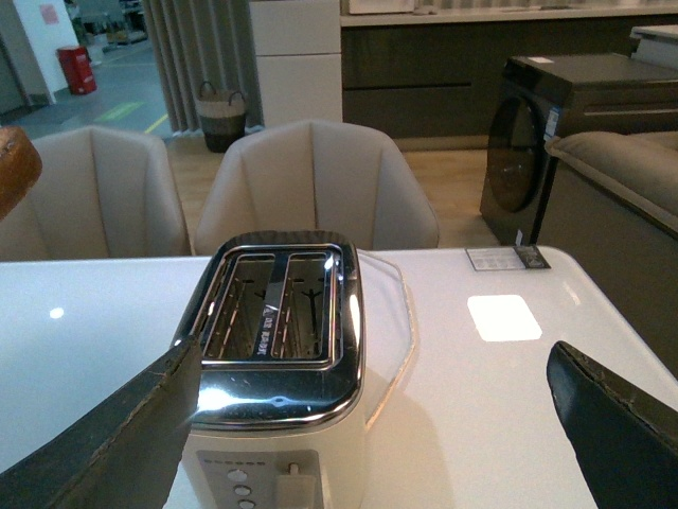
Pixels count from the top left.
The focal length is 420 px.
Question: Tell me: the surface at 231,303 or the surface at 620,211, which is nearer the camera?
a: the surface at 620,211
b: the surface at 231,303
Answer: b

Question: How far off is the surface at 90,470 from whoever took this picture?
a: 6.2 centimeters
b: 10.8 centimeters
Answer: a

Question: Given the surface at 154,203 and the surface at 608,196, return the one closer to the camera.
a: the surface at 154,203
b: the surface at 608,196
Answer: a

Question: does the surface at 75,167 sit further than 40 centimeters away from the lens
a: No
b: Yes
Answer: b

Question: how far apart the surface at 608,196 and the surface at 90,470
a: 261.2 centimeters
b: 157.4 centimeters
Answer: b

Question: How far away from the viewer does the surface at 462,436 sit?
a: 76.5 centimeters
b: 28.4 centimeters
c: 46.6 centimeters
d: 17.3 centimeters
Answer: c

